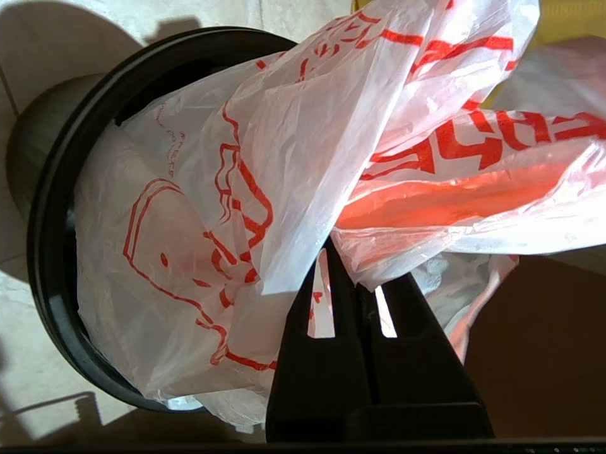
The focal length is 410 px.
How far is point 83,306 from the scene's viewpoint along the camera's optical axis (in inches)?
7.78

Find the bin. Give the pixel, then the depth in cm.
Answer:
(50, 208), 18.6 cm

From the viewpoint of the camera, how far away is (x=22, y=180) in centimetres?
33.8

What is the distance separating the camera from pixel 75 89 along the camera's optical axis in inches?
14.14

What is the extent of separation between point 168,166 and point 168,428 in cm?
58.0

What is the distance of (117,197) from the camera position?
6.47 inches

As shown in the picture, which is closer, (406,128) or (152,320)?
(406,128)

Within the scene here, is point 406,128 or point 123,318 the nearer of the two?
point 406,128

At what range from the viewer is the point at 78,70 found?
0.420 m

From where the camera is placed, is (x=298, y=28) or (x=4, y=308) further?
(x=298, y=28)

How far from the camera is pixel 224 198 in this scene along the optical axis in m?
0.128

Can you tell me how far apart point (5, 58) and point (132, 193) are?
33.6 centimetres

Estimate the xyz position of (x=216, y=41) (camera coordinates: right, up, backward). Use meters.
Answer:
(-0.047, 0.102, -0.225)

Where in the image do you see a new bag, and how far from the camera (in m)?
(204,208), 0.136 m

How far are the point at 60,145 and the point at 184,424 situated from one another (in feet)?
1.841

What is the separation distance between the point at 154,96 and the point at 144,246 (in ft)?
0.344

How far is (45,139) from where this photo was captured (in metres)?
0.317

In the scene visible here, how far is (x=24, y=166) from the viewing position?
337 mm

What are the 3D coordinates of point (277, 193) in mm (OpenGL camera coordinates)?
(-7, 9, -108)
